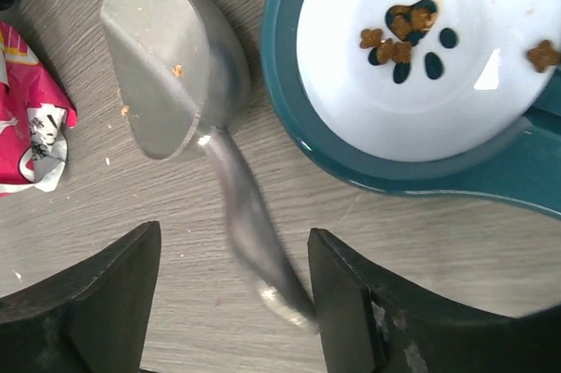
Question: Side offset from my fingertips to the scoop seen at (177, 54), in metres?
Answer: 0.031 m to the left

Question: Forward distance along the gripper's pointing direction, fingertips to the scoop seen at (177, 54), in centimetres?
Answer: 11.7 cm

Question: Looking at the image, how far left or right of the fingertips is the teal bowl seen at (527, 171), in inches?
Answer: 3.7 in to the right

